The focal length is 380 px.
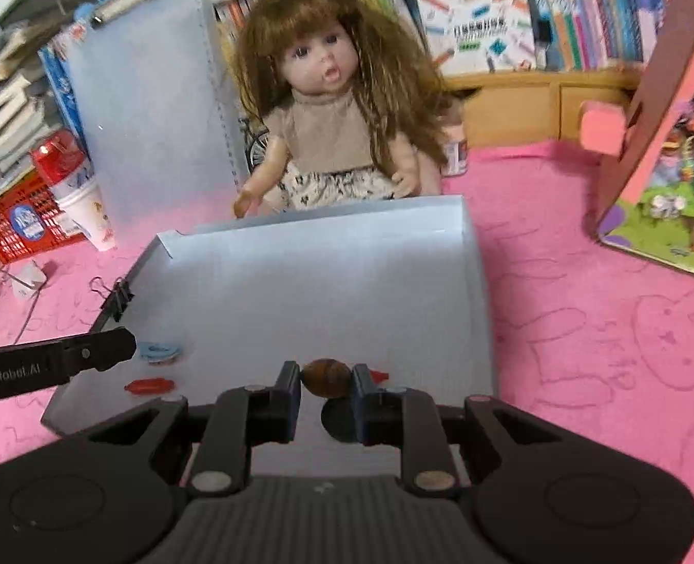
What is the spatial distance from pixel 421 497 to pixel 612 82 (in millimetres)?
455

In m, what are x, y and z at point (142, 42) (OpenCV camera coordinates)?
(-0.222, -0.266, 0.317)

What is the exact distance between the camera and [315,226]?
0.32m

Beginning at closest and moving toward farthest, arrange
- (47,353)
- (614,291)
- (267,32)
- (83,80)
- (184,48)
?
1. (47,353)
2. (614,291)
3. (267,32)
4. (184,48)
5. (83,80)

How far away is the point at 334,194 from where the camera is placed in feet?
1.23

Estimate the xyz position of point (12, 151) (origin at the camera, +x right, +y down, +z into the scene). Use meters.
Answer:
(-0.500, -0.199, 0.384)

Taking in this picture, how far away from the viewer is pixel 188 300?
0.31 metres

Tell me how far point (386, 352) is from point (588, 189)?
0.26m

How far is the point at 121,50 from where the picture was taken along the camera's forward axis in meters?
0.32

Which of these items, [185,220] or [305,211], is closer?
[305,211]

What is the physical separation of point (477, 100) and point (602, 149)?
0.16 meters

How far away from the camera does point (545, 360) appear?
20.8cm

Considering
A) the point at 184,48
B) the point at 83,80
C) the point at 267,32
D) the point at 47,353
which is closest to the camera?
the point at 47,353

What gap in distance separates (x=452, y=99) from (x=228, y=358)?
1.013ft

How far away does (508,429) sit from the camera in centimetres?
7.8

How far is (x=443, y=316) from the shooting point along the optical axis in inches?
9.78

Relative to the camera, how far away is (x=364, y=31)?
0.27 m

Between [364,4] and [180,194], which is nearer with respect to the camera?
[364,4]

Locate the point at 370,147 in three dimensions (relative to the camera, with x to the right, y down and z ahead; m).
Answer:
(0.022, -0.121, 0.330)

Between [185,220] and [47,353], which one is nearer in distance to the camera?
[47,353]

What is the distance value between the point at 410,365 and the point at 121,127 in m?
0.41

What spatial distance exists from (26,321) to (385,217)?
471 millimetres

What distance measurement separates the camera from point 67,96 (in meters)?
0.36
